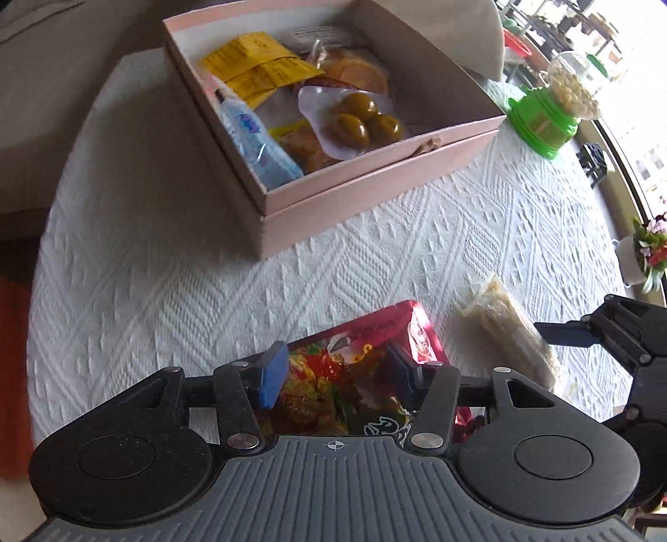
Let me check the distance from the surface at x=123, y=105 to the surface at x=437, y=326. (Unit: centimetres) Roughly 32.0 centimeters in a straight line.
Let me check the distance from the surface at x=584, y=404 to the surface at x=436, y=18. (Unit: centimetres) Roughly 43.1 centimeters in a straight line.
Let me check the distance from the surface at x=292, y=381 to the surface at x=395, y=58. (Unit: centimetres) Roughly 28.5 centimeters in a straight line.
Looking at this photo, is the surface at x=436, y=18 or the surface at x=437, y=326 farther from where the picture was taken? The surface at x=436, y=18, it's more distant.
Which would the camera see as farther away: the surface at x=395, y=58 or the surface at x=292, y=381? The surface at x=395, y=58 sits farther back.
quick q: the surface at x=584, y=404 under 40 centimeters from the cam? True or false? true
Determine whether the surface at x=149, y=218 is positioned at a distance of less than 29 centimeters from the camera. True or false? true
